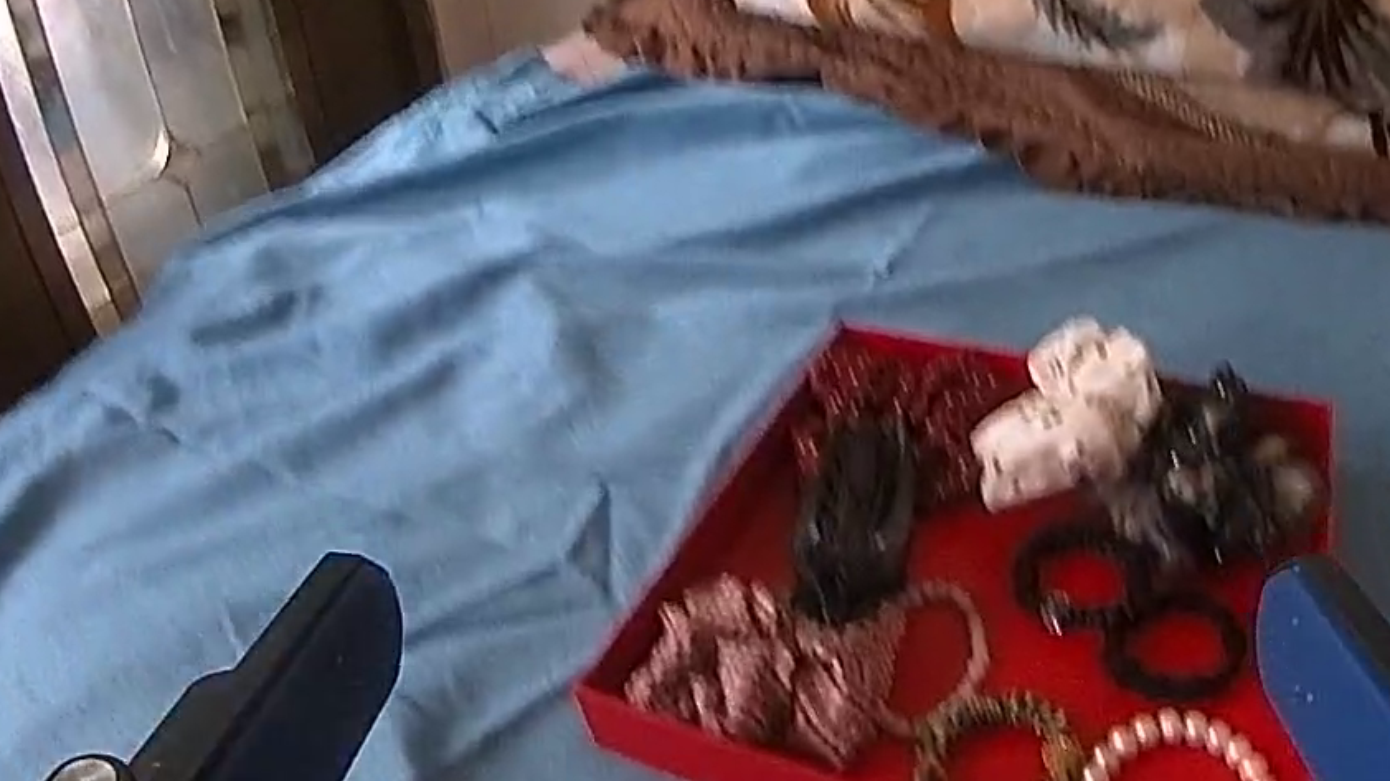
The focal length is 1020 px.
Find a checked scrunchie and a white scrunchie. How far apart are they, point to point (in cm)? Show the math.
Checked scrunchie: at (751, 671), depth ≈ 30.8 cm
White scrunchie: at (1065, 421), depth ≈ 36.4 cm
Gap in the image plane ≈ 13.4 cm
Depth gap = 36.4 - 30.8 = 5.6 cm
Distance = √(gap in the image plane² + depth gap²) = √(13.4² + 5.6²) = 14.5 cm
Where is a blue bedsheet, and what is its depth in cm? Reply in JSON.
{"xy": [444, 416], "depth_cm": 49.0}
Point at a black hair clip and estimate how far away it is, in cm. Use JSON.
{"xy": [857, 514], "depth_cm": 37.1}
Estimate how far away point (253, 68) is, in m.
1.018
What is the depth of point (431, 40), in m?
1.250
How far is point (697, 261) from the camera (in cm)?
59.8
